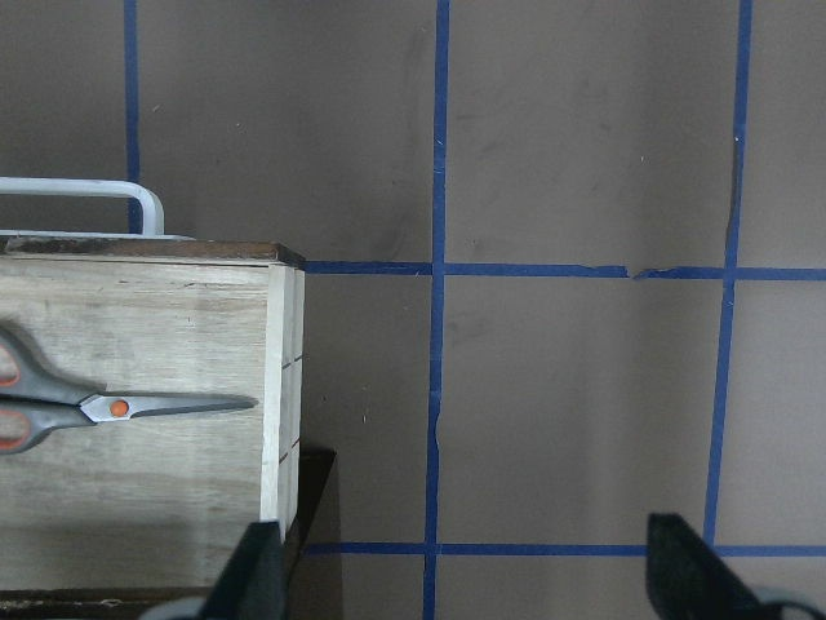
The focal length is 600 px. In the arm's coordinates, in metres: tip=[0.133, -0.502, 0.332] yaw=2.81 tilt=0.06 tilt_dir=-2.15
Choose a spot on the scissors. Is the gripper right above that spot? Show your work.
Scissors: pixel (41, 403)
Spot straight below the gripper: (428, 363)
Error right in the picture ~ -0.238 m
Error up in the picture ~ -0.003 m
Picture right, in the arm's axes = (cos(yaw), sin(yaw)) = (cos(2.81), sin(2.81)) = (-0.946, 0.326)
Picture up, in the arm's axes = (-sin(yaw), cos(yaw)) = (-0.326, -0.946)
Move = error right * picture right + error up * picture up = -0.238 * (-0.946, 0.326) + (-0.003) * (-0.326, -0.946) = (0.226, -0.075) m
New position = tip + move = (0.133, -0.502) + (0.226, -0.075) = (0.359, -0.577) m
Distance to move = sqrt(0.226**2 + (-0.075)**2) = 0.238 m
Lined up (within 0.02 m)? 0.238 >= 0.02, so no
